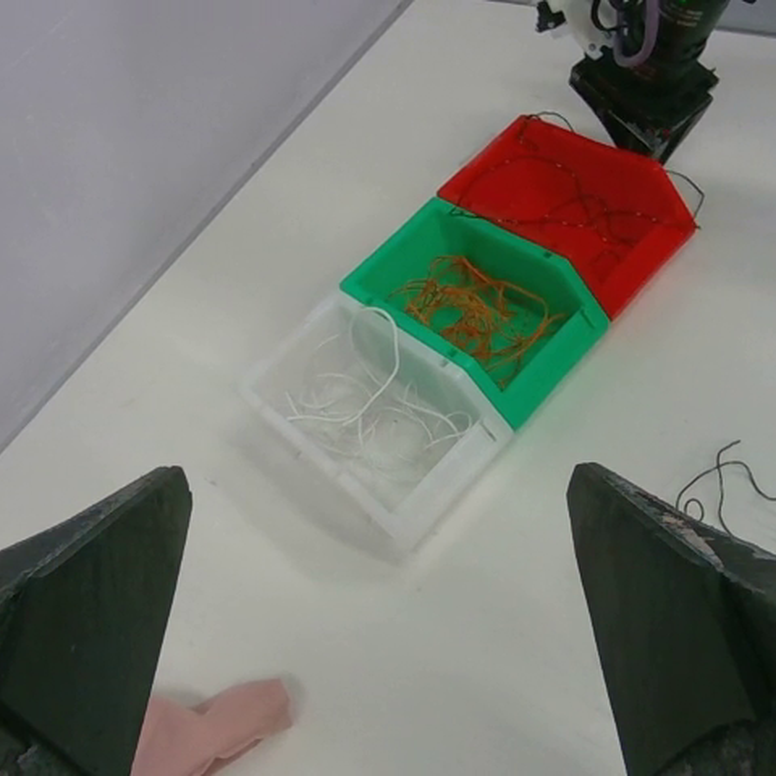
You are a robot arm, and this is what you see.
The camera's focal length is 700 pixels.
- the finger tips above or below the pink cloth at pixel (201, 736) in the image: Above
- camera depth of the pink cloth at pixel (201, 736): 43.5cm
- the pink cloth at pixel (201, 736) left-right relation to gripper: Left
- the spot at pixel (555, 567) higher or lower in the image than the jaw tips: Lower
